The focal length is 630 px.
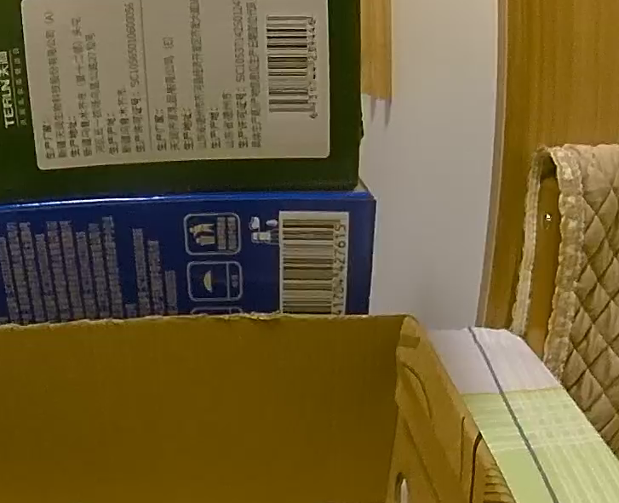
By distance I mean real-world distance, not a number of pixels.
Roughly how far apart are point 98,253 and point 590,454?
367mm

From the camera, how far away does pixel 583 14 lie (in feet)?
1.738

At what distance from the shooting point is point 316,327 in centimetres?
32.3

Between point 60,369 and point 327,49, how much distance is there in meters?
0.215

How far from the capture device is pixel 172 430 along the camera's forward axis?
33.4cm

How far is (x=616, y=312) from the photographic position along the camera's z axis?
21.78 inches

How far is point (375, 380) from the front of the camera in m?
0.336

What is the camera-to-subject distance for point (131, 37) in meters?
0.297

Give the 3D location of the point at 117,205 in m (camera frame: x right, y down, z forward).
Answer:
(-0.098, -0.025, 0.320)

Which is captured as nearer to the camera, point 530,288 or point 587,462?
point 587,462

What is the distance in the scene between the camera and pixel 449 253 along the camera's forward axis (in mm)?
698

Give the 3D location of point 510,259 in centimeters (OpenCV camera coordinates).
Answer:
(19.3, 0.2, 59.4)

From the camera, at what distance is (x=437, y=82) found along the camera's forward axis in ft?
2.316

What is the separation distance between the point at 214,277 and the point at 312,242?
5.5cm

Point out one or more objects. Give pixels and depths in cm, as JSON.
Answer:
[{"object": "open cardboard box", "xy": [119, 400], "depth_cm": 32.4}, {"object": "blue carton", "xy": [128, 264], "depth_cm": 33.1}, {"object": "green carton", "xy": [163, 72], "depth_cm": 30.4}]

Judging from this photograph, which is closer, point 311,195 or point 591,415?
point 311,195

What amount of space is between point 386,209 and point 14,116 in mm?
690

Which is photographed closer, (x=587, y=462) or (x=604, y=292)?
(x=587, y=462)
